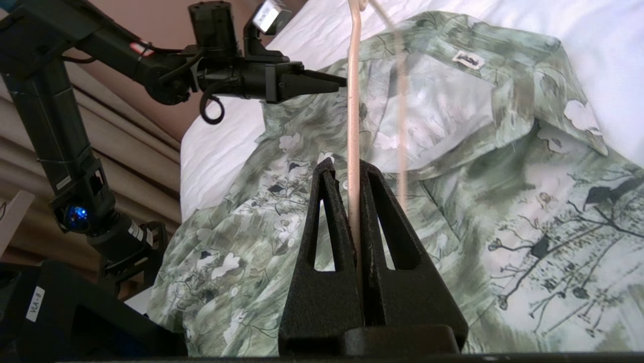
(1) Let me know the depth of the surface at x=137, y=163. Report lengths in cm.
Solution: About 144.2 cm.
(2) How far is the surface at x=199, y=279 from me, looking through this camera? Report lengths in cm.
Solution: About 47.8 cm.
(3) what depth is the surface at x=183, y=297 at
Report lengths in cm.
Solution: About 47.0 cm.
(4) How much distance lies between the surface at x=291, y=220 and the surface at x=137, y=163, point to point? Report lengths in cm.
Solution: About 130.1 cm.
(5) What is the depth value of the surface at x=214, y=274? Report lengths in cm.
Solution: About 45.9 cm.
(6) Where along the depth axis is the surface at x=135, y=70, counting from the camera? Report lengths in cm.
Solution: About 43.0 cm.
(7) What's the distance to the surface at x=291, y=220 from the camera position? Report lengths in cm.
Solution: About 42.0 cm.
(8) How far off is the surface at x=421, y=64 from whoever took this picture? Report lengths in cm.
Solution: About 43.1 cm.
